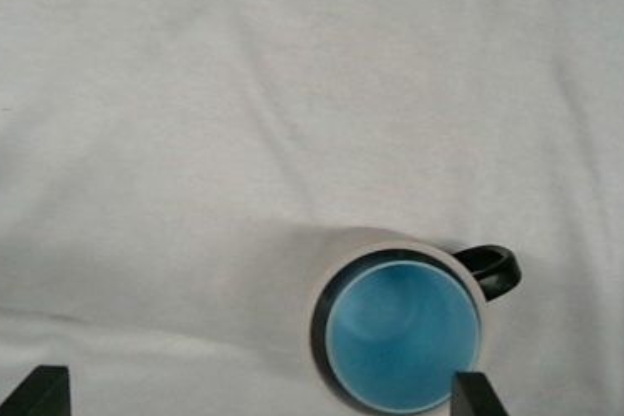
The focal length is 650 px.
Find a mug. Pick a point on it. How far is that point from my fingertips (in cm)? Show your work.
Where the fingertips would meet: at (262, 400), depth ~ 16.4 cm
Mug: at (400, 306), depth ~ 38.8 cm
Ahead = object depth - fingertip depth = 38.8 - 16.4 = 22.4 cm
Right of the fingertips ~ 6.9 cm
Down from the fingertips ~ 2.8 cm
Total distance = sqrt(ahead**2 + right**2 + down**2) = sqrt(22.4**2 + 6.9**2 + 2.8**2) = 23.6 cm
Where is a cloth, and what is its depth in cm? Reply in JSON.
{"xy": [127, 22], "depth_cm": 39.7}
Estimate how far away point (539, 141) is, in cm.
40.7
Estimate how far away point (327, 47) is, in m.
0.402
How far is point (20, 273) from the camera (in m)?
0.396
